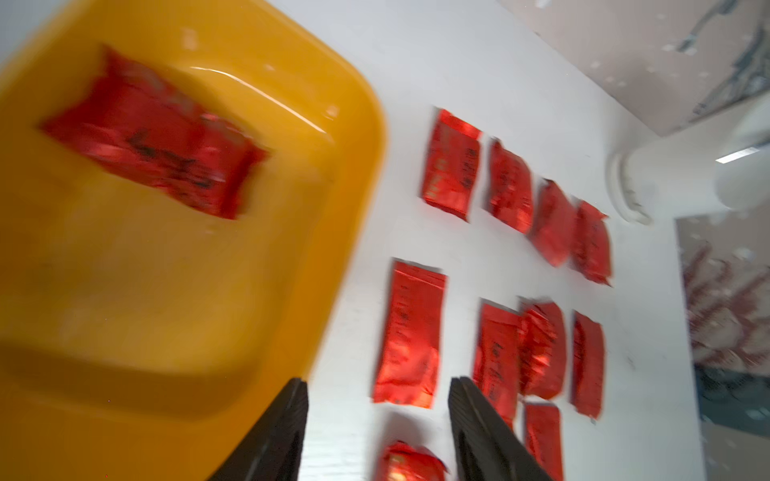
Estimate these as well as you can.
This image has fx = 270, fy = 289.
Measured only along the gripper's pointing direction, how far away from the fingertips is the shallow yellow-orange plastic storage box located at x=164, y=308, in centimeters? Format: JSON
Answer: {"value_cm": 6.8}
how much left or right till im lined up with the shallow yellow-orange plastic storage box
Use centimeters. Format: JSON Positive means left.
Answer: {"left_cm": 13.4}
